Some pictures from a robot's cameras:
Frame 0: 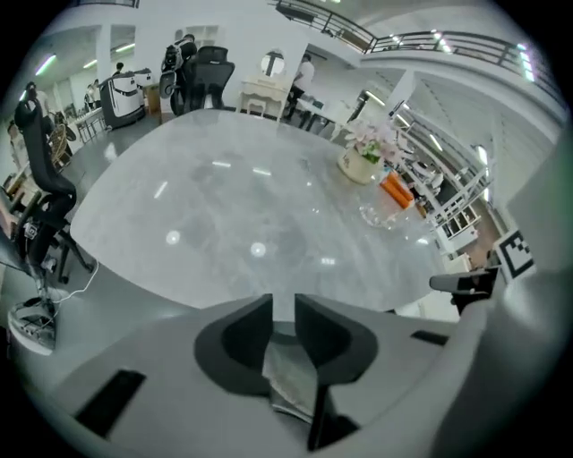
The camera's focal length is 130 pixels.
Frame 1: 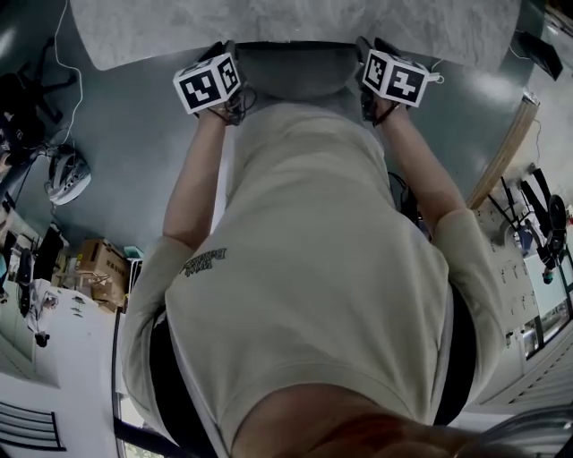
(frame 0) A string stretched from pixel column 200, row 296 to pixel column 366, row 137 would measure 18.0 inches.
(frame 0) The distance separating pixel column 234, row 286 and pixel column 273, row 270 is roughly 2.0 inches.
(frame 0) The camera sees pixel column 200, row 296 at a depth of 4.9 inches.
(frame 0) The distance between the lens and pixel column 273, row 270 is 6.7 inches.
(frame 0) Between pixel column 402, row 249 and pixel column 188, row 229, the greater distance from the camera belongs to pixel column 402, row 249.
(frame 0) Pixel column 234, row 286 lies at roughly 5.7 inches from the camera.
